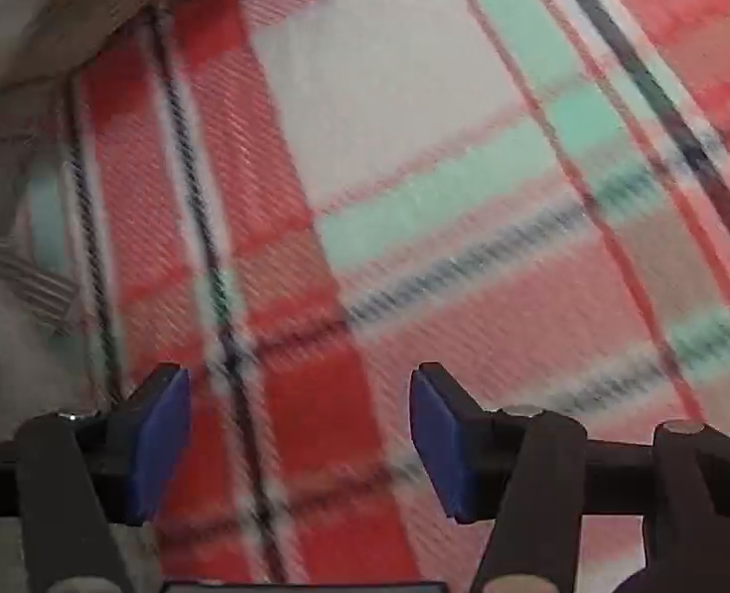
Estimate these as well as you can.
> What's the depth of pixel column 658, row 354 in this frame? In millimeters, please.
Around 182 millimeters.
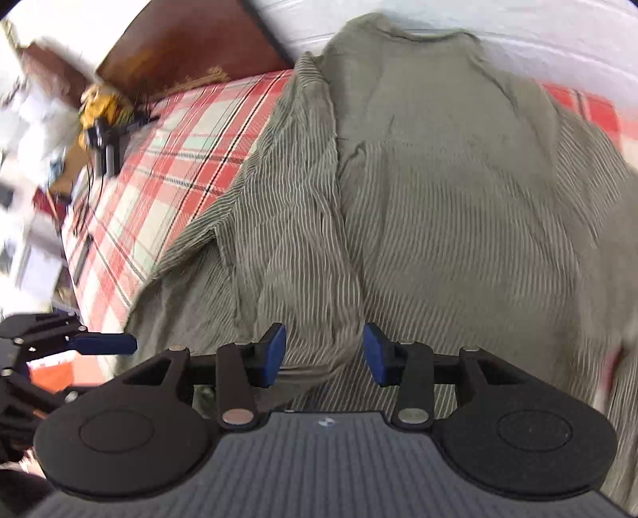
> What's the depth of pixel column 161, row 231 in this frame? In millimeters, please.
Around 409 millimeters.
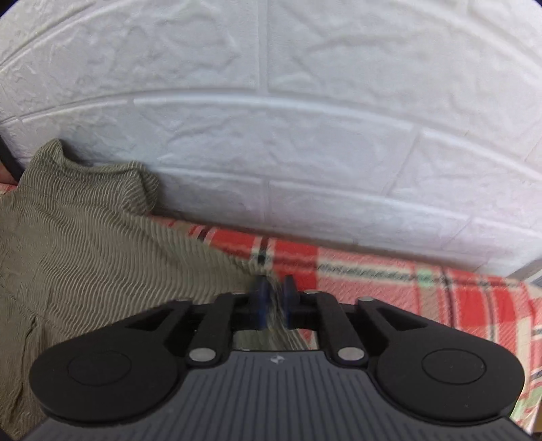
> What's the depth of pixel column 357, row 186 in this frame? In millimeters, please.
Around 175 millimeters.
